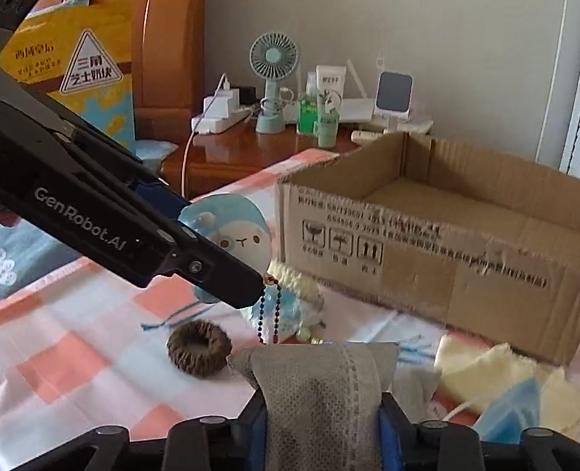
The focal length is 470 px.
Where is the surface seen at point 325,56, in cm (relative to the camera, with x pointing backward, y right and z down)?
(-108.0, 7.9, -43.1)

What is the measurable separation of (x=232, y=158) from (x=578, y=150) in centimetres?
75.1

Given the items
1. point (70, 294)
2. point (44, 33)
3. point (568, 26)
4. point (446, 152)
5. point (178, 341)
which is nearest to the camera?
point (178, 341)

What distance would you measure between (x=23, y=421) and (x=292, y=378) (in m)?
0.221

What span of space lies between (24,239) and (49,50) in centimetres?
33.5

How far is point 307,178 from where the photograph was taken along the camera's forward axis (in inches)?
16.01

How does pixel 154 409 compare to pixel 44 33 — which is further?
pixel 44 33

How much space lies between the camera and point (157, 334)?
33.2cm

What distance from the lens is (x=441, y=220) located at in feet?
1.547

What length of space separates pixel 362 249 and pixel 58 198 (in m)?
0.250

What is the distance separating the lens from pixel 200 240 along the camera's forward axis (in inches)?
7.27

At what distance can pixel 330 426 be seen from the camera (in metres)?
0.120

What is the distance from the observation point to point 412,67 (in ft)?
3.413

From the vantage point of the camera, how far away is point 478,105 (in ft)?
3.407

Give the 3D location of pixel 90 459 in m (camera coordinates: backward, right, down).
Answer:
(-0.076, -0.038, 0.040)

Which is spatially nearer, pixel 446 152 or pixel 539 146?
pixel 446 152

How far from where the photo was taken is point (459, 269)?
0.307 metres

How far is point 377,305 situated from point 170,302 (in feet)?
0.539

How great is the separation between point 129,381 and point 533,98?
1066 mm

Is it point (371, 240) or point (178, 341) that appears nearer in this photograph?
point (178, 341)

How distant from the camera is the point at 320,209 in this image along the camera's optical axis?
35.7 cm

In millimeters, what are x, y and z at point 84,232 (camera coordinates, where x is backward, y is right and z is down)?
(-141, -65, -2)

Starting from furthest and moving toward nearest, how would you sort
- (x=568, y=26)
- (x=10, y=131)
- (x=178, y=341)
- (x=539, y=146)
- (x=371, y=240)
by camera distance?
1. (x=539, y=146)
2. (x=568, y=26)
3. (x=371, y=240)
4. (x=178, y=341)
5. (x=10, y=131)
